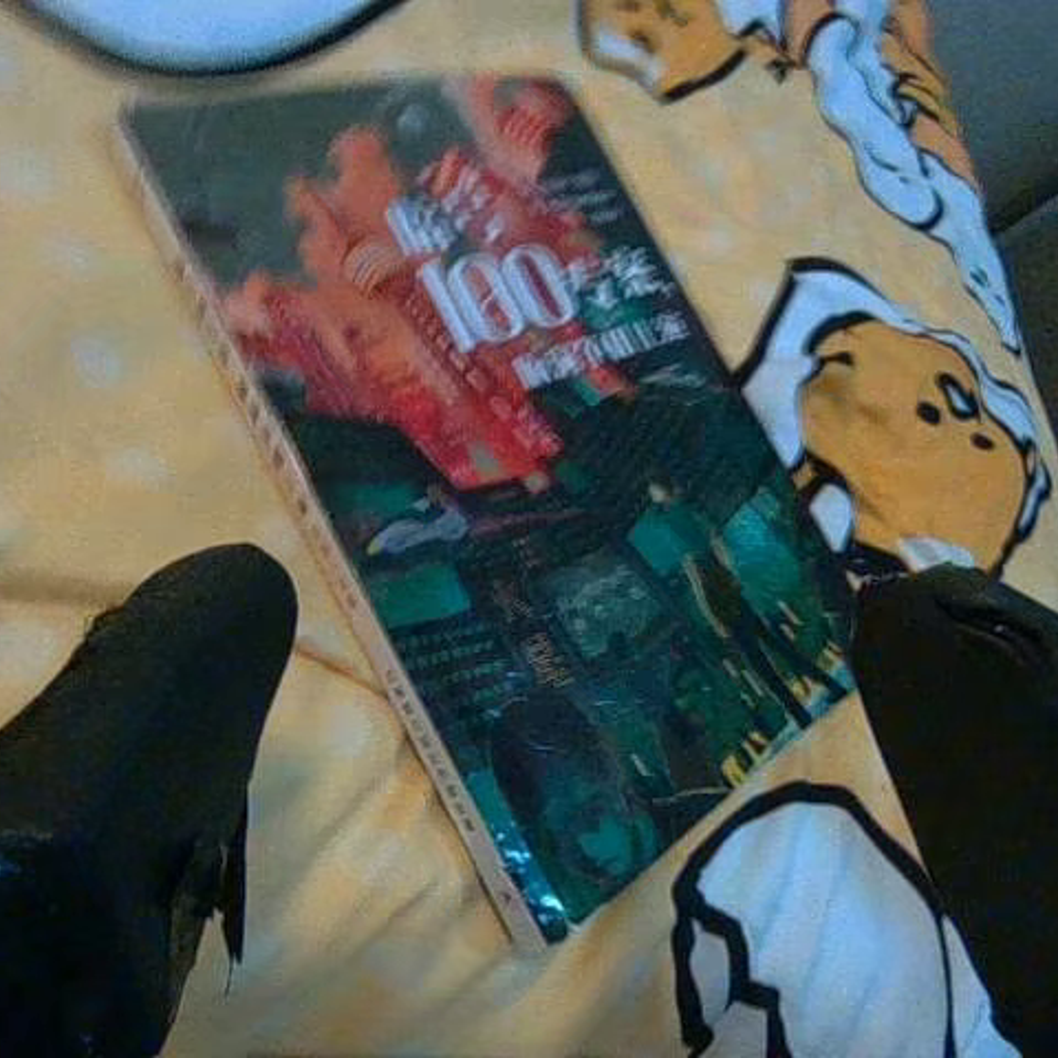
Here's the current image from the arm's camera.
Distance of the book from the lens?
1) 21.8 centimetres
2) 4.6 centimetres
3) 10.0 centimetres
1)

How long is the book, as best you can tell?
1) 39.0 centimetres
2) 75.2 centimetres
3) 10.5 centimetres
4) 20.2 centimetres
4)

